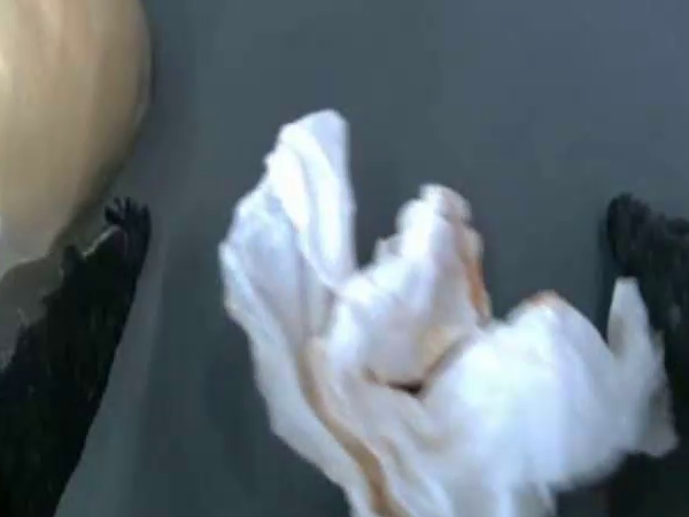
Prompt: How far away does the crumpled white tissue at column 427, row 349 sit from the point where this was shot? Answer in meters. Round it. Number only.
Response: 0.10

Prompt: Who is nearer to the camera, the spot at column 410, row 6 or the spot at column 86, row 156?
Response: spot at column 86, row 156

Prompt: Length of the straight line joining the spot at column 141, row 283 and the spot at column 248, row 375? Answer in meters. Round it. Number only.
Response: 0.03

